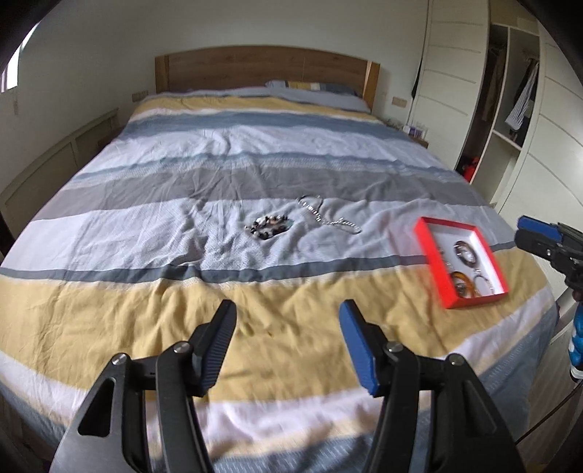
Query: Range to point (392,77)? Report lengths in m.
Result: 1.475 m
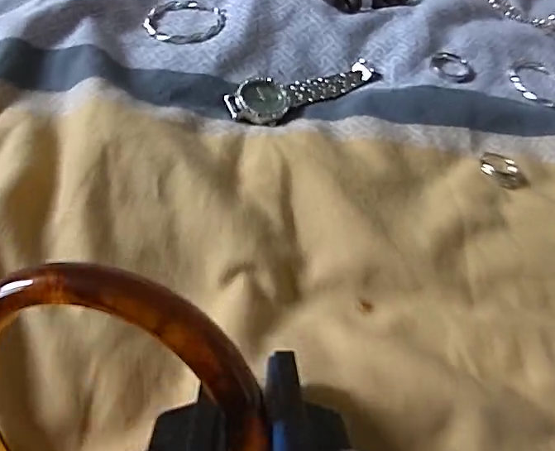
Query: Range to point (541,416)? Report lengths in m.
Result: 0.127 m
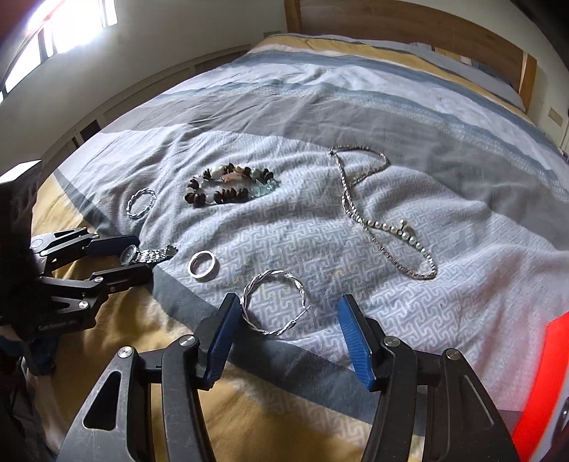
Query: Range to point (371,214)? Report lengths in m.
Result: 0.153 m
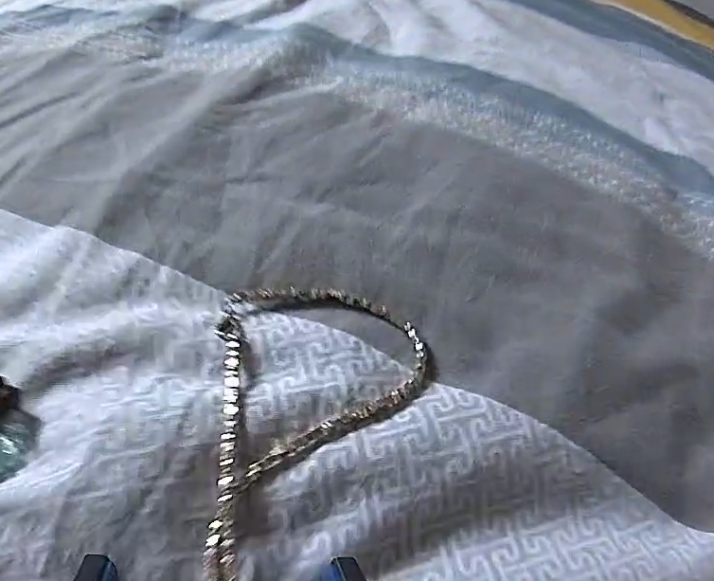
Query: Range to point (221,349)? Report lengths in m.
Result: 0.150 m
